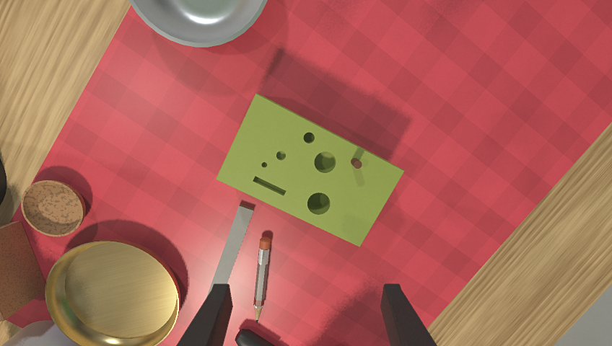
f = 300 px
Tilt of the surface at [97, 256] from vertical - 90°
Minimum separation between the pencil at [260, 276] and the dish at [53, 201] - 15.6 cm
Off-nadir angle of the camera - 12°
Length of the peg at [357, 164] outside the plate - 1.3 cm
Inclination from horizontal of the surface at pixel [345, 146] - 0°
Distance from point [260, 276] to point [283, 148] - 13.5 cm
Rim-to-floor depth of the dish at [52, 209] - 1.0 cm
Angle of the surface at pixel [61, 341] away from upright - 0°
